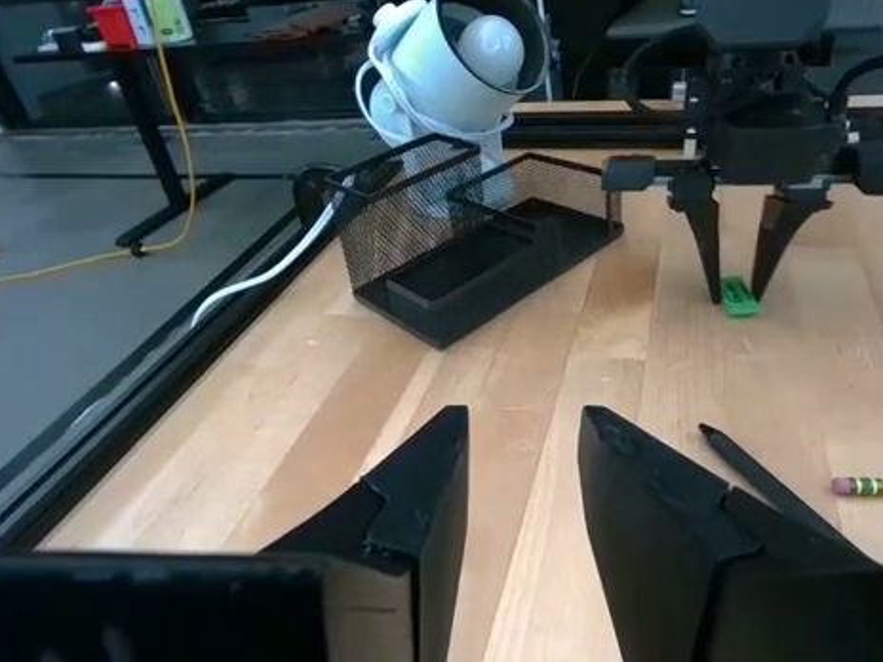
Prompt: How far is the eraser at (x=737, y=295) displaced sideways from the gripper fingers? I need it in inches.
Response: right 6.7

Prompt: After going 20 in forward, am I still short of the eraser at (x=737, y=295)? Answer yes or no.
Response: no

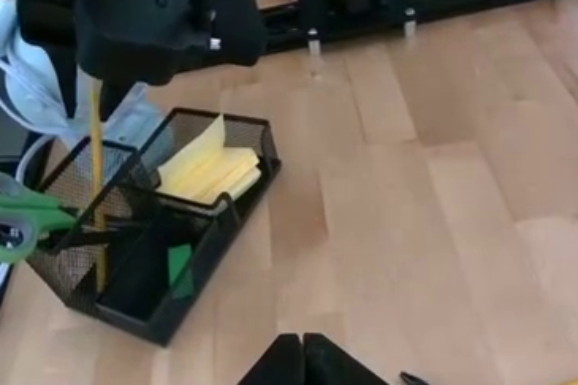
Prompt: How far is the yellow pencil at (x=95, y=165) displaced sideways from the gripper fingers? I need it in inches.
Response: left 5.1

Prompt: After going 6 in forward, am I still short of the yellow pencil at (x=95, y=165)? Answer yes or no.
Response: yes

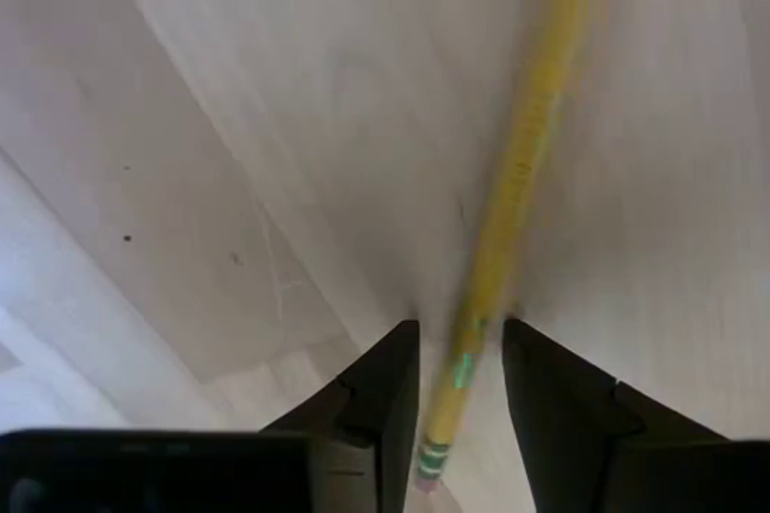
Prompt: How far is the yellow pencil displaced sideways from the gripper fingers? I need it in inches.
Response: right 0.3

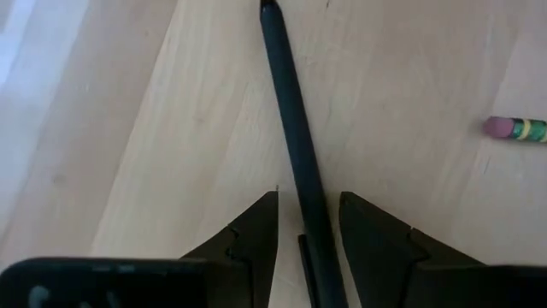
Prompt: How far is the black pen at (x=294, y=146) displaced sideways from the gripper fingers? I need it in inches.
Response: left 0.1

